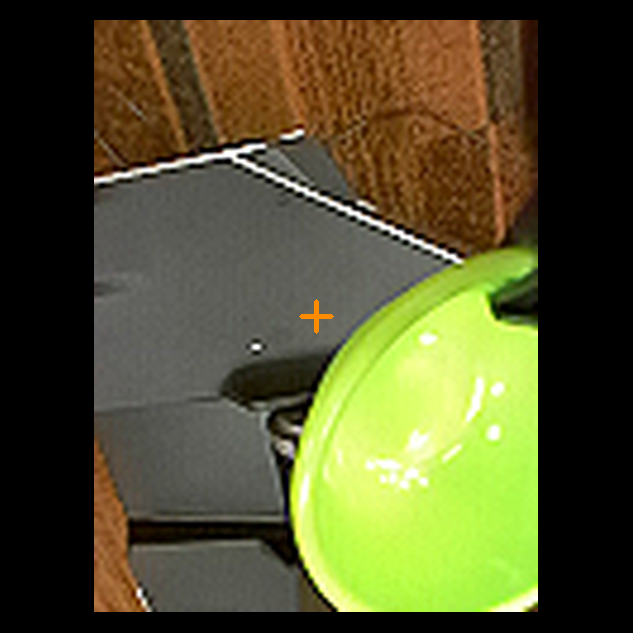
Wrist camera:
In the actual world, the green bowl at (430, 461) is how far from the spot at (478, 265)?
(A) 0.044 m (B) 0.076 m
(B) 0.076 m
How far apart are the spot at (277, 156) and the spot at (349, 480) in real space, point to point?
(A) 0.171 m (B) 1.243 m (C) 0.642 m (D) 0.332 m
(D) 0.332 m
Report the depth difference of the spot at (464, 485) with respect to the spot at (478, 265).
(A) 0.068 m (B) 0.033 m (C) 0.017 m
(B) 0.033 m
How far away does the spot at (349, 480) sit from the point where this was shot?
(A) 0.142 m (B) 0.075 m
(A) 0.142 m
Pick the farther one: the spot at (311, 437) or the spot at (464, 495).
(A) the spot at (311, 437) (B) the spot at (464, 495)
(B) the spot at (464, 495)
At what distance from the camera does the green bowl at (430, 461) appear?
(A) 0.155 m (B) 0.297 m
(A) 0.155 m
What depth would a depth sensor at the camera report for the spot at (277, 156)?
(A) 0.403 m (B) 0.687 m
(A) 0.403 m
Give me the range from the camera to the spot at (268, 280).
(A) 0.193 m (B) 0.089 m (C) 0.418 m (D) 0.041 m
(C) 0.418 m
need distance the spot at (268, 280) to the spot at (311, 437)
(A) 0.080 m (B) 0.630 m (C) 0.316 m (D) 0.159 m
(C) 0.316 m
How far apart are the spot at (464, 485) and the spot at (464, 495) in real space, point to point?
0.003 m.
